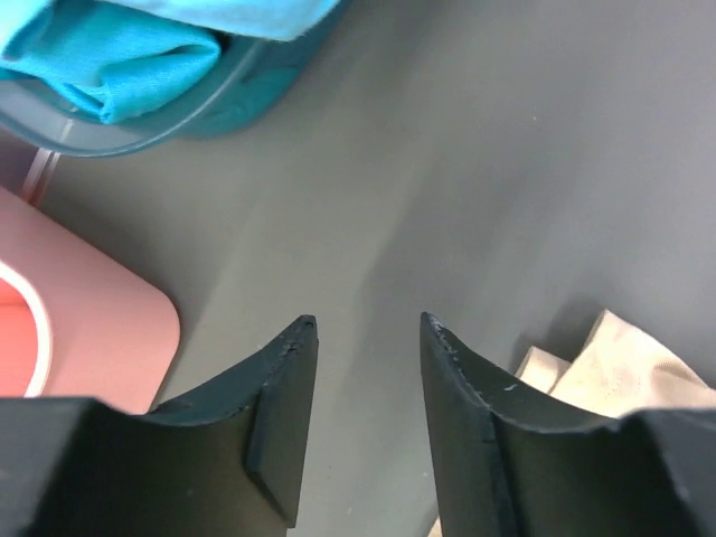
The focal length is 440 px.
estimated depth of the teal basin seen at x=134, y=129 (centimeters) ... 15.4
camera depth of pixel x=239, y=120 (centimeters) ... 19.7
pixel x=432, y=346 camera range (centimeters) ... 11.8
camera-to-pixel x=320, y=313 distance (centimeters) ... 20.8
